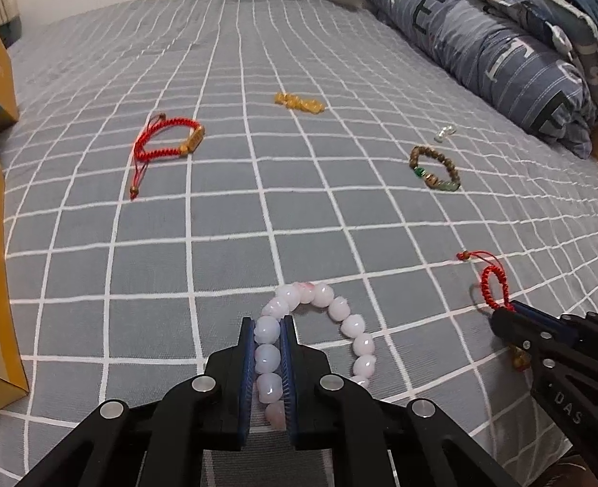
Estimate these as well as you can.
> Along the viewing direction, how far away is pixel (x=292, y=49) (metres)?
I'd estimate 0.513 m.
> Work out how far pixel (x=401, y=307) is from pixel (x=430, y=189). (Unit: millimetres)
That's roughly 132 mm.
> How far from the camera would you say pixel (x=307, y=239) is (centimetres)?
Pixel (x=307, y=239) sits about 18.5 cm away.
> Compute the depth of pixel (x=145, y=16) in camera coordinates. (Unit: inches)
Close to 24.5 in.
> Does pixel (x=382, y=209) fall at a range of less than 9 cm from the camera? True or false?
false
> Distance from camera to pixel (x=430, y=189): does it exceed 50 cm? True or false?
false
